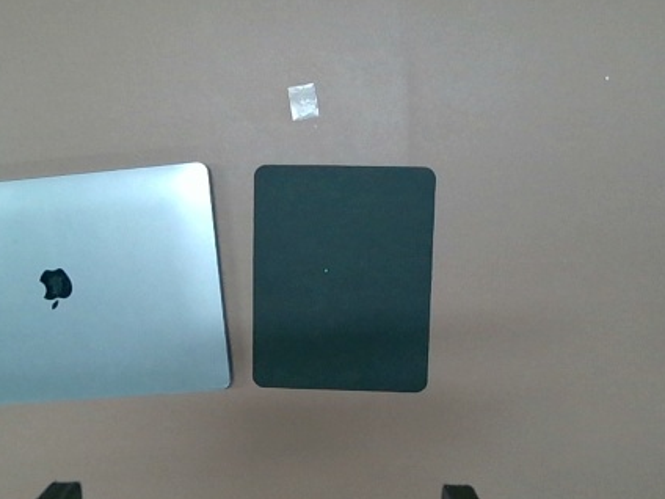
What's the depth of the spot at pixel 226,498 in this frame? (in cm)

58.7 cm.

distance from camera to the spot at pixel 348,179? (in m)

0.557 m.

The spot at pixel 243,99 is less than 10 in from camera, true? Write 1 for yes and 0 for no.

0

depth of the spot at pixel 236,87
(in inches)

21.7 in.

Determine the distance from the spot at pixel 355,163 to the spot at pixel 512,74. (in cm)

15.8 cm.

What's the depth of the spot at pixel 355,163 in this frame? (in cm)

55.6 cm.

